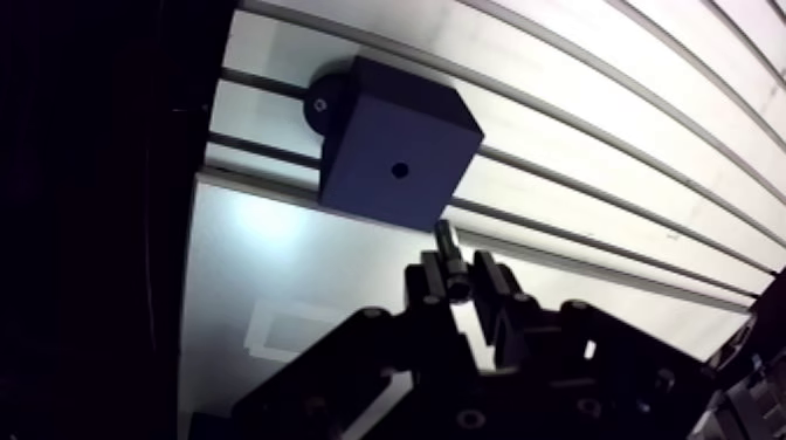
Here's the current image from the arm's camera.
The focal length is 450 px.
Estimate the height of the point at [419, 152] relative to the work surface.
Its height is 6.7 cm.

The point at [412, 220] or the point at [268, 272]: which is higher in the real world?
The point at [412, 220] is higher.

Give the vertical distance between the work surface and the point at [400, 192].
Its height is 6.6 cm.

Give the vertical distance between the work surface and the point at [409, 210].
Its height is 6.6 cm.

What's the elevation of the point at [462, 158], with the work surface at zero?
It's 6.8 cm up.

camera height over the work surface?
The camera is at 28.6 cm.

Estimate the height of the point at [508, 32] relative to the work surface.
It's 0.0 cm up.

